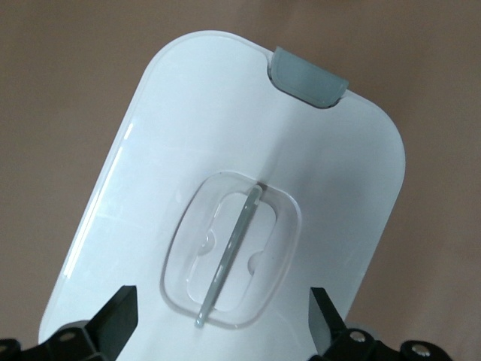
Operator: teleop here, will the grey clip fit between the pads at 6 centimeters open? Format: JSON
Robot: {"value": true}
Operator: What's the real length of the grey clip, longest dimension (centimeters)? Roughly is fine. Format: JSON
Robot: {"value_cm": 6}
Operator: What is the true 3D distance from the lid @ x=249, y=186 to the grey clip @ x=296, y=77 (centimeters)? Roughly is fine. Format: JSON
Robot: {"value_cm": 10}
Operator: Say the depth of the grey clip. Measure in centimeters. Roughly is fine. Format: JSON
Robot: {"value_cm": 24}
